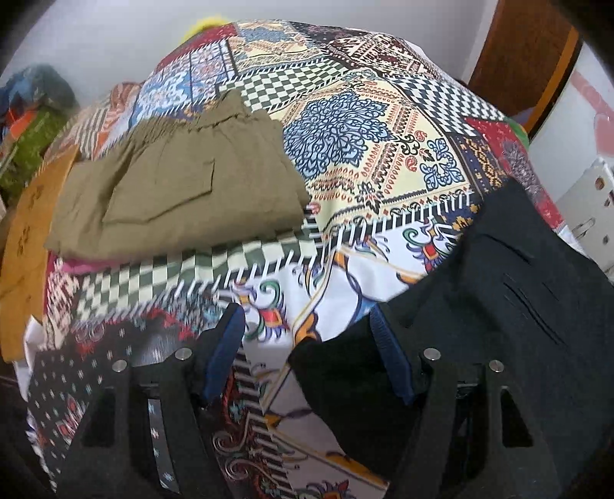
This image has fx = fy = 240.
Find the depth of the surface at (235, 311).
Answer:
10.4 centimeters
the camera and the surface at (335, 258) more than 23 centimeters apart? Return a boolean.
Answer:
false
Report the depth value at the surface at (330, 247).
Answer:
16.9 centimeters
